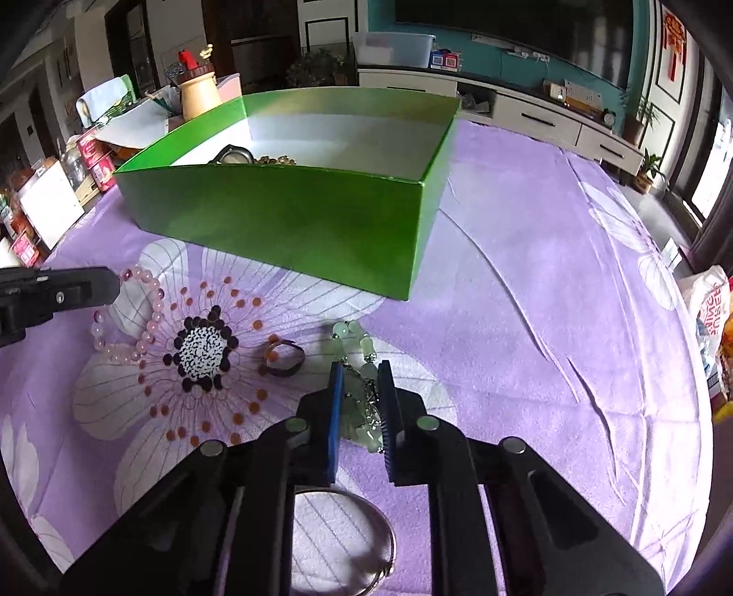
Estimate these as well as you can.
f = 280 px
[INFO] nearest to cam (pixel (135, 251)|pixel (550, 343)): pixel (550, 343)
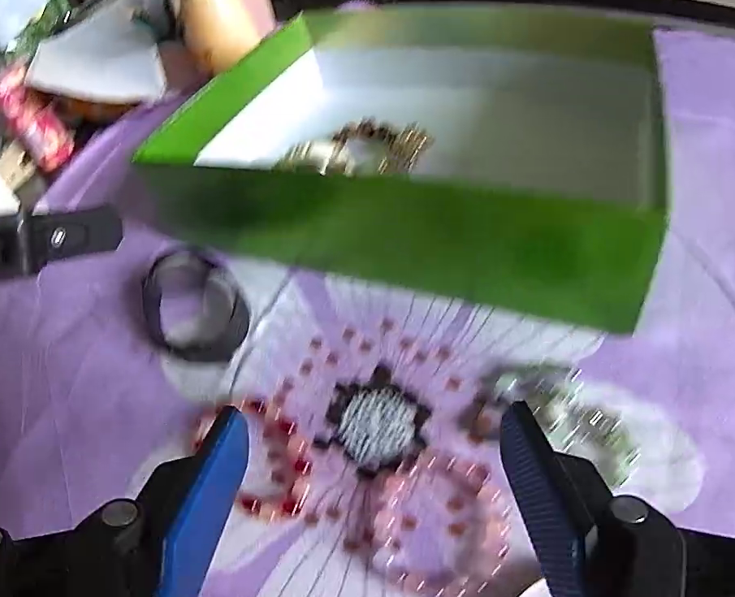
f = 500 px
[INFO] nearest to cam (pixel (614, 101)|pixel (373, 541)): pixel (373, 541)
